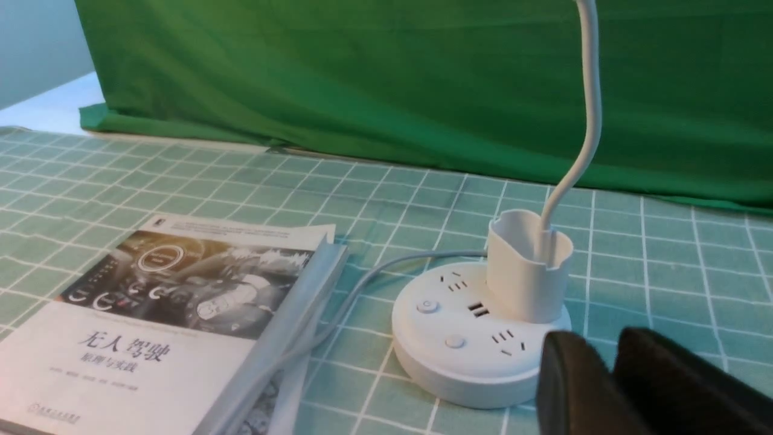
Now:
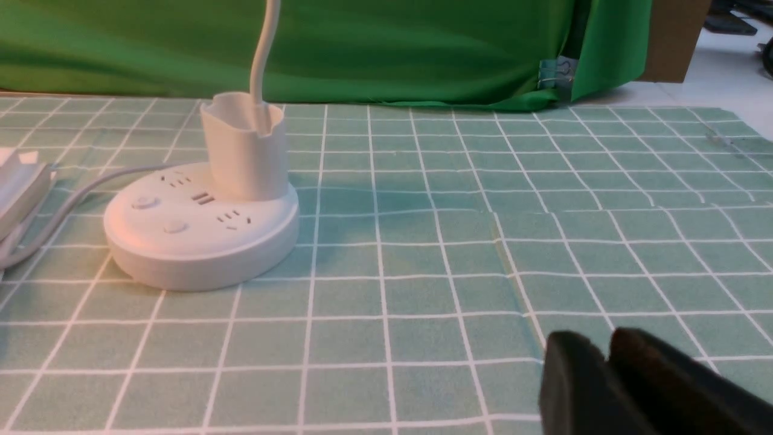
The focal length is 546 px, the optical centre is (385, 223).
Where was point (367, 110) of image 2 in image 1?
[640, 202]
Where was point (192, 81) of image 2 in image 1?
[463, 157]
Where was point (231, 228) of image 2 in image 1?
[506, 353]
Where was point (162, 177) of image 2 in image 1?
[441, 278]
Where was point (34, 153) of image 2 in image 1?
[333, 227]
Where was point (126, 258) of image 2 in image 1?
[410, 362]
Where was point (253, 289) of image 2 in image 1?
[519, 418]
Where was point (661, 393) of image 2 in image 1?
on the gripper
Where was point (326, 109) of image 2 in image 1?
[593, 196]
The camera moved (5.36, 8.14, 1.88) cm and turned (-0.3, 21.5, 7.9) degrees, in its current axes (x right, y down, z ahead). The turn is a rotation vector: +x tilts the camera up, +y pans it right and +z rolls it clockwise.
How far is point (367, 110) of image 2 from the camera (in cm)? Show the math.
Same point in image 1: (640, 202)
Lens distortion: small
Without the rotation = (640, 202) rotated by (0.3, -21.5, -7.9) degrees = (414, 183)
Parallax in y = 183 - 110 = 73 px
Pixels from centre = 183 - 223 = -40 px
Depth = (focal length * move down - pixels from centre * move ahead) / parallax = (546 * 8.14 - (-40) * 1.88) / 73 = (4444.44 - (-75.2)) / 73 = 4519.64 / 73 = 61.9 cm
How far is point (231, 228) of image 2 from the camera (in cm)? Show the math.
Same point in image 1: (506, 353)
Lens distortion: small
Without the rotation = (506, 353) rotated by (0.3, -21.5, -7.9) degrees = (315, 344)
Parallax in y = 344 - 228 = 116 px
Pixels from centre = 344 - 223 = 121 px
Depth = (focal length * move down - pixels from centre * move ahead) / parallax = (546 * 8.14 - 121 * 1.88) / 116 = (4444.44 - 227.48) / 116 = 4216.96 / 116 = 36.4 cm
